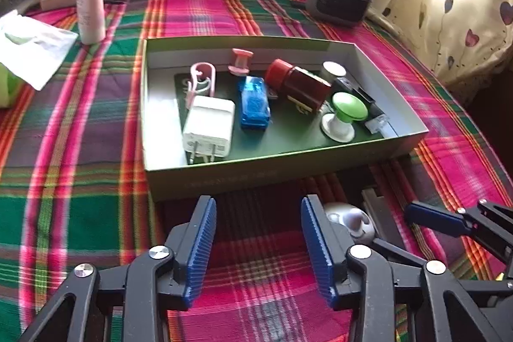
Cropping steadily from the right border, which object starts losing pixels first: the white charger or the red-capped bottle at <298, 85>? the red-capped bottle
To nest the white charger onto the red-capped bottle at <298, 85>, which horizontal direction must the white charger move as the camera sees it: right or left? right
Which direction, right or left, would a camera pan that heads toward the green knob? right
